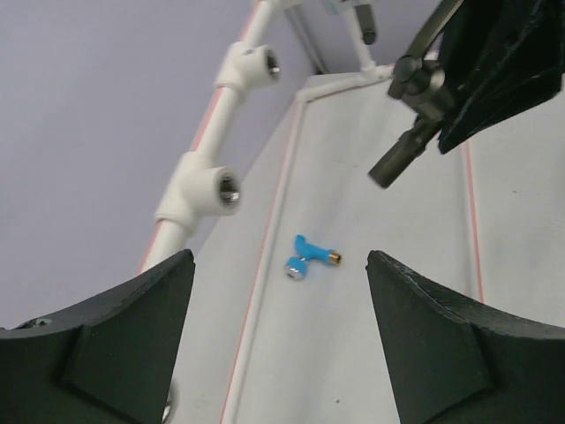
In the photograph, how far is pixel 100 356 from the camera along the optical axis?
0.07 meters

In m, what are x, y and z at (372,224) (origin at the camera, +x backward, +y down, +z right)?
(-0.623, 0.013, 0.159)

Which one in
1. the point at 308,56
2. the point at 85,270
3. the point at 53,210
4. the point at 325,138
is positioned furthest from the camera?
the point at 308,56

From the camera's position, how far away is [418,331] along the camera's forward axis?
0.311 feet

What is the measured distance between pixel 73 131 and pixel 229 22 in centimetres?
41.5

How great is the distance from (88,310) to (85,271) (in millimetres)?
643

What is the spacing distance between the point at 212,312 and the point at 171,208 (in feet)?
1.61

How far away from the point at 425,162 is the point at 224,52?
49.3cm

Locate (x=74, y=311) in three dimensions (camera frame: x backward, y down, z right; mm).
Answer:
(-83, 23, -51)

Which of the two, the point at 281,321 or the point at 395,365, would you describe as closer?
the point at 395,365

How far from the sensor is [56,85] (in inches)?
21.49

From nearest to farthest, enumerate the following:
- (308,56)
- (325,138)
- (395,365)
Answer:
(395,365)
(325,138)
(308,56)

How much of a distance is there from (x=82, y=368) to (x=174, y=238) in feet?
0.60

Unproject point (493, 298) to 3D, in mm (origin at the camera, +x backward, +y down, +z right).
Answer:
(-466, 109, 284)

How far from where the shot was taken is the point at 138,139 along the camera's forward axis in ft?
2.17

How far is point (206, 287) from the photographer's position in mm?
742

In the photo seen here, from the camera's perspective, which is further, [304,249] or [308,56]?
[308,56]

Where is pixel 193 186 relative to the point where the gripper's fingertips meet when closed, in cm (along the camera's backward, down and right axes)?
(-11.2, -4.0, -6.7)

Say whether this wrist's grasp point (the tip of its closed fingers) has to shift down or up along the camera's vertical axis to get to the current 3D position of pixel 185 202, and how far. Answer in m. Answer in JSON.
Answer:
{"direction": "up", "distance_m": 0.028}

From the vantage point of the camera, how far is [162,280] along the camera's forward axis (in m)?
0.11

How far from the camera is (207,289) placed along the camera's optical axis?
73.8cm

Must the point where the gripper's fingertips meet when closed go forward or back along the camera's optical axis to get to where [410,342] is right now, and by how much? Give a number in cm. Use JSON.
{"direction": "back", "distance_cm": 4.8}

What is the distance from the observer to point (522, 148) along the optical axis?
559 mm

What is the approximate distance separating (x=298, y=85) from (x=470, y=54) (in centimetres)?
79.2

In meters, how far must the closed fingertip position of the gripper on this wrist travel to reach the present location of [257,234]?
0.61

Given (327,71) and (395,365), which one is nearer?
(395,365)

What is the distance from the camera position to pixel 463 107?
22.0cm
